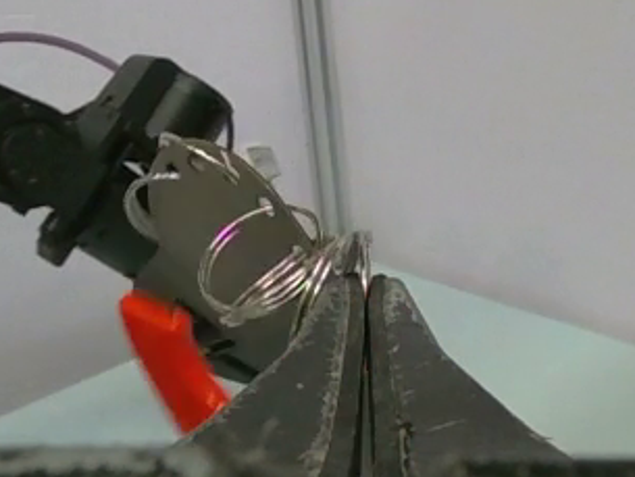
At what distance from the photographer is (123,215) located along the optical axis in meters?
0.515

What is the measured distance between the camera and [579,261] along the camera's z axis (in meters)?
0.826

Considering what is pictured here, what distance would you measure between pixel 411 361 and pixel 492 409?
1.5 centimetres

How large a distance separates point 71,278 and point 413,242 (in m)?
0.364

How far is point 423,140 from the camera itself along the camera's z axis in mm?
935

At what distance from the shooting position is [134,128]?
0.517 meters

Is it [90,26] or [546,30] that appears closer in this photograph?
[546,30]

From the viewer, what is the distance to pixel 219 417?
0.293 ft

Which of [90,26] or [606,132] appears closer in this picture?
[606,132]

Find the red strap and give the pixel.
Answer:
(169, 346)

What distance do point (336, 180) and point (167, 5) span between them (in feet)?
0.950

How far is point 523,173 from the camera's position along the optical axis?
84.5 centimetres

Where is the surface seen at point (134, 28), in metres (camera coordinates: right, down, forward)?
(-0.179, -0.208, 0.884)

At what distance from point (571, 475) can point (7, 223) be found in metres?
0.868

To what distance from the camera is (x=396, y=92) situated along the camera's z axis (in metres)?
0.946

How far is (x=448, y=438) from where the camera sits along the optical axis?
8.1 centimetres

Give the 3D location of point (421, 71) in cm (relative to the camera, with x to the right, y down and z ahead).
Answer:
(10.8, -17.1, 90.8)

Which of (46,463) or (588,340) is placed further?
(588,340)
